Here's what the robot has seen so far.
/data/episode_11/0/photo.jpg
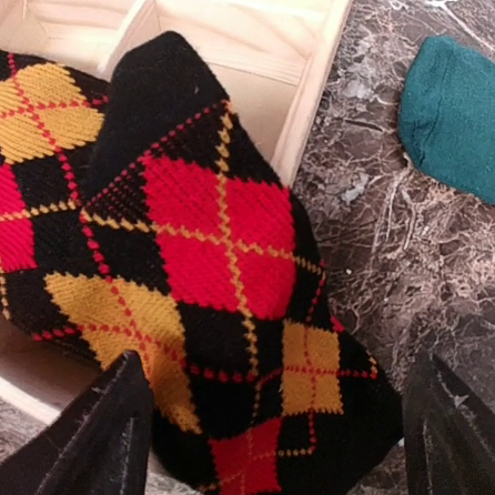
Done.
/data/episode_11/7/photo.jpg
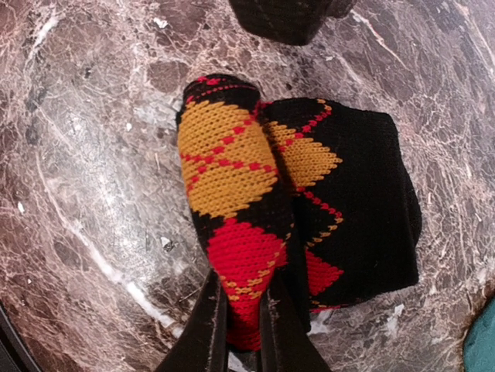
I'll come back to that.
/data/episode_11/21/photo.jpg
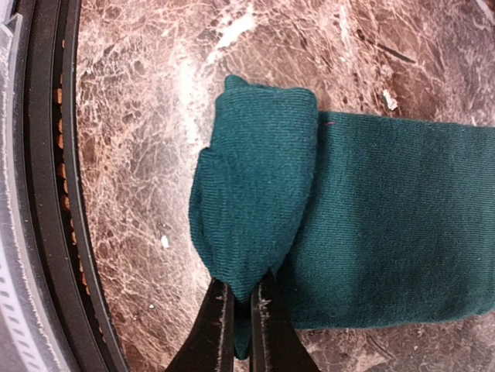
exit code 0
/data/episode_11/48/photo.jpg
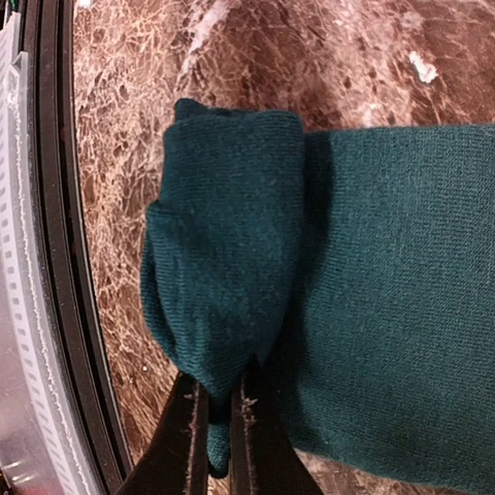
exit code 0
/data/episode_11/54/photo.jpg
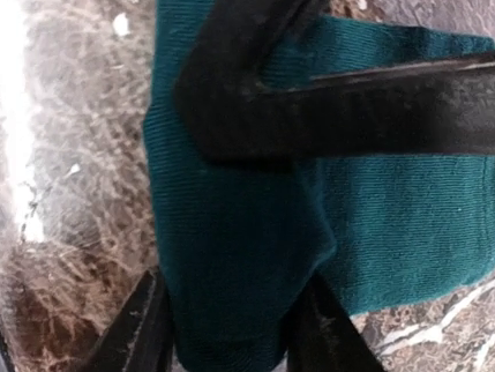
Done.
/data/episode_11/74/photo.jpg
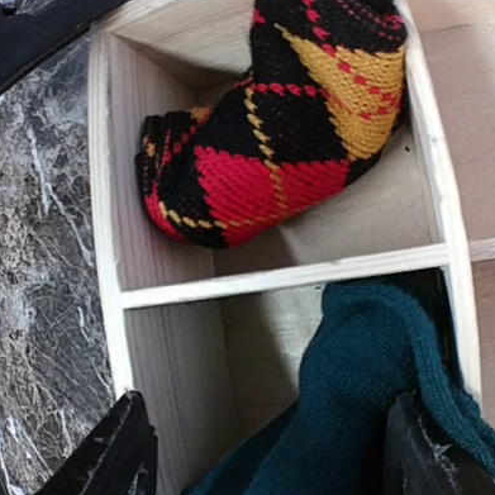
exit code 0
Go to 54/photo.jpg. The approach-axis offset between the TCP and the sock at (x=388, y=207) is 1in.
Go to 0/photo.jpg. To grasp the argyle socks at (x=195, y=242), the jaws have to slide left.
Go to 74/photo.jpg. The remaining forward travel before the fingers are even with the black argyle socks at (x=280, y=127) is 2in.
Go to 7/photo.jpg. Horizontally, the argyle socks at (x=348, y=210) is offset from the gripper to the right.
